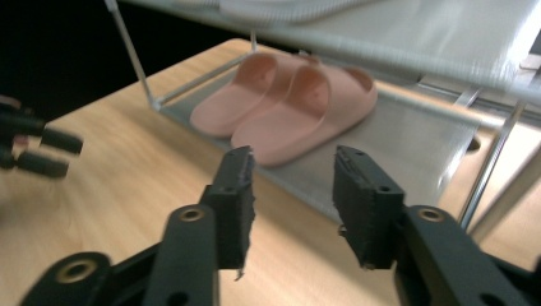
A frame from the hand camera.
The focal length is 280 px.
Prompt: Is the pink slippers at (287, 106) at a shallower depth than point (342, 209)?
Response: no

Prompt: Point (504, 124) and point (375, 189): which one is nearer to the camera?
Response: Point (375, 189) is the nearer one.

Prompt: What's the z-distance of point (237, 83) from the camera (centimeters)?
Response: I'd estimate 46.2 centimetres.

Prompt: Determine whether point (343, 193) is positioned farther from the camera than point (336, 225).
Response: no

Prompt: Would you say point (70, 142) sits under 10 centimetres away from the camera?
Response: no

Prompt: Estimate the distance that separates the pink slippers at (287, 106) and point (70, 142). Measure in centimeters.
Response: Approximately 28.4 centimetres.

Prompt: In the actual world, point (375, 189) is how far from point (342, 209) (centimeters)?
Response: The distance is about 2.2 centimetres.

